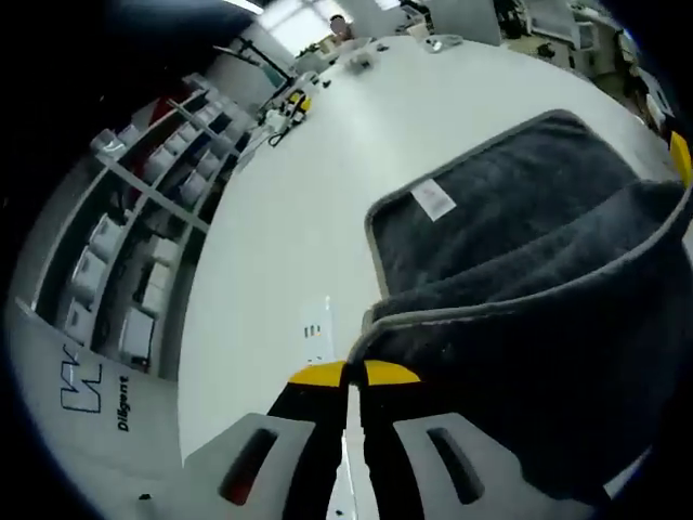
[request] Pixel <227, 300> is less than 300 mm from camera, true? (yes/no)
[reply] No
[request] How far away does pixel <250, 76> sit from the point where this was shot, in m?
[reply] About 3.571 m
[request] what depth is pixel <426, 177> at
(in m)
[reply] About 0.244 m
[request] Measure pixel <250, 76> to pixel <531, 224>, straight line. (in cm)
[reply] About 587.0 cm
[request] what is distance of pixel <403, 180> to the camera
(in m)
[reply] About 0.279 m
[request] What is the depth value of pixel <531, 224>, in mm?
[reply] About 152 mm
